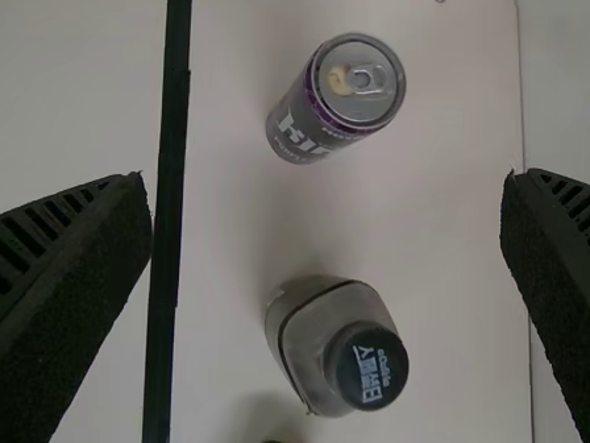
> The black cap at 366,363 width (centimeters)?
4
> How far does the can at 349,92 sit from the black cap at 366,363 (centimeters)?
14
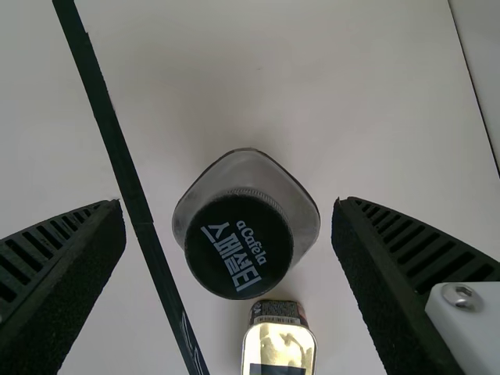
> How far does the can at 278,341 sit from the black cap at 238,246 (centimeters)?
16
